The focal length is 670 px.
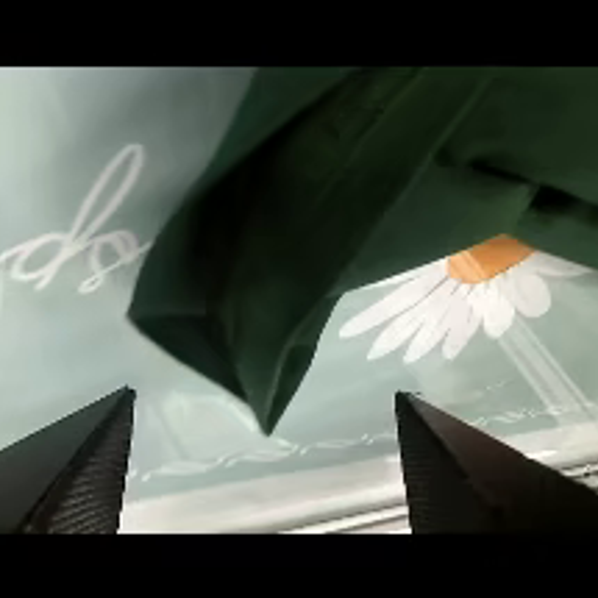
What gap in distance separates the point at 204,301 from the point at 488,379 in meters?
0.182

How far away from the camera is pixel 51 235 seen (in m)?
0.165

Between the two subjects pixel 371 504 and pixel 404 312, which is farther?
pixel 371 504

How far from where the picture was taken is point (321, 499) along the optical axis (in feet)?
1.123

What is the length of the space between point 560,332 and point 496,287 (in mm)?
66

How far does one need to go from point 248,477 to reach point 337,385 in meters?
0.065

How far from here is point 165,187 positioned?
16.9 cm

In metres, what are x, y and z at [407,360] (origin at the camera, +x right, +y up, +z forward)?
(0.044, -0.025, 0.274)

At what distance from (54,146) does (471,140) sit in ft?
0.356

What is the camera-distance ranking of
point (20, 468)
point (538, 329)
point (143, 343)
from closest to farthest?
1. point (20, 468)
2. point (143, 343)
3. point (538, 329)

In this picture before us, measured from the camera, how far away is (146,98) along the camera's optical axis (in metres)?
0.150

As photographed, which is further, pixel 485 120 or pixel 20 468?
pixel 485 120

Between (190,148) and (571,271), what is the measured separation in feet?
0.576

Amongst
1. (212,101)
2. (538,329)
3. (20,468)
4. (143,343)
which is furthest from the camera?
(538,329)

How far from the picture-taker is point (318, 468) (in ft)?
1.035

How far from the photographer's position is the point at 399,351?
26.7 centimetres

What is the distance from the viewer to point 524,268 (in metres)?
0.257

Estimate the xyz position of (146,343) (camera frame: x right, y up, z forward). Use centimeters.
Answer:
(-4.8, -1.4, 20.6)

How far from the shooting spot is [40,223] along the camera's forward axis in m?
0.162

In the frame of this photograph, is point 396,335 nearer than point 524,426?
Yes

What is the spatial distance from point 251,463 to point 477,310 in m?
0.114

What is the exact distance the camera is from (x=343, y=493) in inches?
13.66

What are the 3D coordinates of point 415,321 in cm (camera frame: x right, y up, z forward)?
(4.4, -0.8, 25.6)
